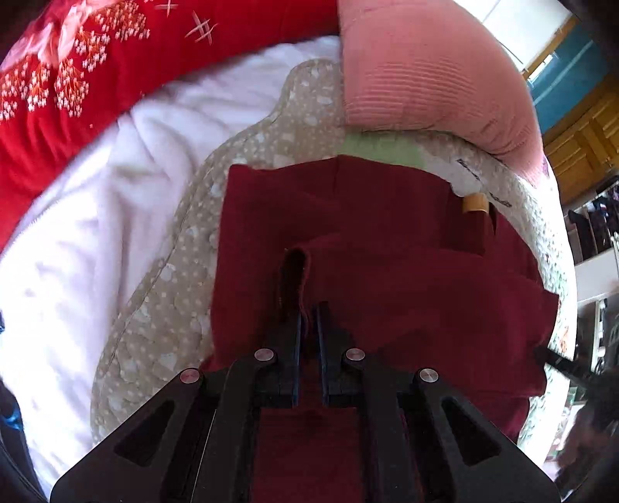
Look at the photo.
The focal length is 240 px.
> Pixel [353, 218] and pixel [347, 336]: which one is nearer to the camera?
pixel [347, 336]
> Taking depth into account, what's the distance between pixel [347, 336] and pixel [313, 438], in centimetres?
7.6
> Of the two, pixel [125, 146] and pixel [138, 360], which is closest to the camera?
pixel [138, 360]
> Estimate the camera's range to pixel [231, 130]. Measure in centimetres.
18.0
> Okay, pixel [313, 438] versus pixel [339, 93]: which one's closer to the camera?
pixel [313, 438]
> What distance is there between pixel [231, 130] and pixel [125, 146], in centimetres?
10.1
